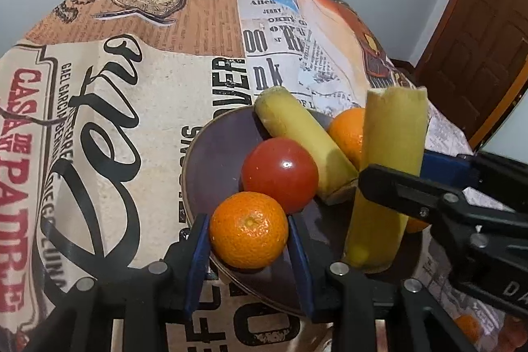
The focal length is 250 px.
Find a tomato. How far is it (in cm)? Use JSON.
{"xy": [278, 169], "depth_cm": 14.5}
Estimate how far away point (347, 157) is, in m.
0.188
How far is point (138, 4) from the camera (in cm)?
29.2
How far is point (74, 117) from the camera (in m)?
0.169
